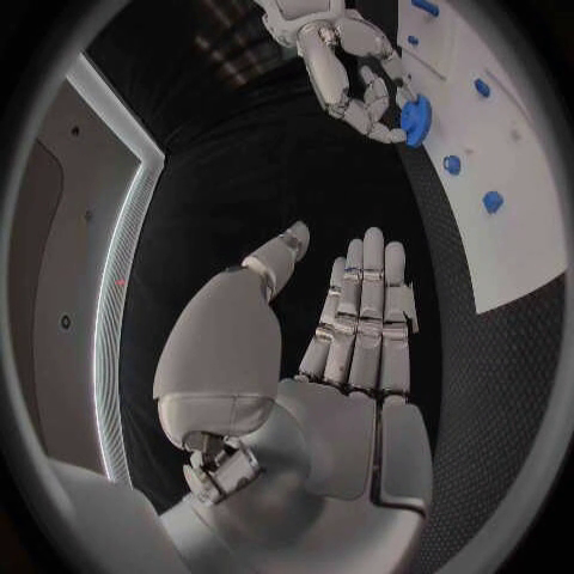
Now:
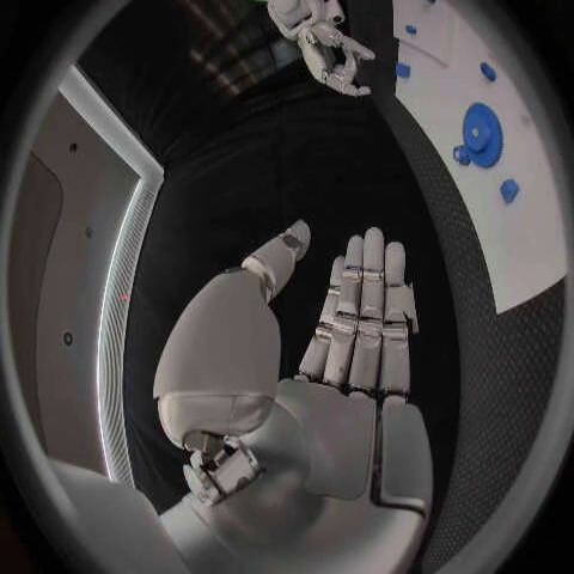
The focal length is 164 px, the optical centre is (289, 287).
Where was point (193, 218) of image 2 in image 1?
[193, 206]
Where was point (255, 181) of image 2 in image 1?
[256, 173]
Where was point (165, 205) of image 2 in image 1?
[165, 191]
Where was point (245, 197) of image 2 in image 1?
[246, 189]
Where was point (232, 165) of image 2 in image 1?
[234, 156]
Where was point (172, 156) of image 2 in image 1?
[173, 143]
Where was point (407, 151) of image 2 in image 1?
[403, 155]
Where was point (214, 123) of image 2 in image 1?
[217, 113]
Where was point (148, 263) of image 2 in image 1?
[147, 249]
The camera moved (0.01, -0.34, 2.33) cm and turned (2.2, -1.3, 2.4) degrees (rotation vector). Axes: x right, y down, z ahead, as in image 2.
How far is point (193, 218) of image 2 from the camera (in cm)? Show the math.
Same point in image 1: (193, 206)
Lens distortion: too large to triangulate
Depth by eye: about 86.4 cm
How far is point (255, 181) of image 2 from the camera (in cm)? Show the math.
Same point in image 1: (256, 173)
Lens distortion: too large to triangulate
Depth by eye: about 75.0 cm
